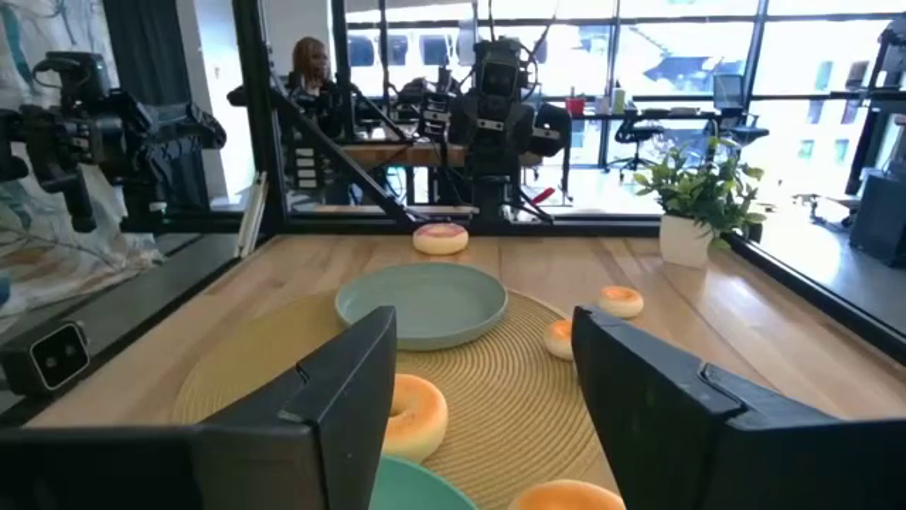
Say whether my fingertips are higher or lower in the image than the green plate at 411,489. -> The fingertips are higher in the image.
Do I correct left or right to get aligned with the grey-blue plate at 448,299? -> Left, as far as I can tell.
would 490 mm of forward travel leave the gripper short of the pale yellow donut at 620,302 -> no
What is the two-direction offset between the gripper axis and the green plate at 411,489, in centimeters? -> To line the gripper up with the green plate at 411,489 in its own frame, it should move 3 cm to the left and 17 cm down.
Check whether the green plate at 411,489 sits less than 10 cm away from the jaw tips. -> no
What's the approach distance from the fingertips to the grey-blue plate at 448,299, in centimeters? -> I'd say 38 cm.
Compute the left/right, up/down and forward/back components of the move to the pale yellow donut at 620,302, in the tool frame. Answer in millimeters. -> Shift 168 mm to the right, 165 mm down and 343 mm forward.
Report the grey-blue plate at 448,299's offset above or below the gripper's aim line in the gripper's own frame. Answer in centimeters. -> The TCP, moving up or down in the gripper's own frame to center on the grey-blue plate at 448,299, needs to go 18 cm down.
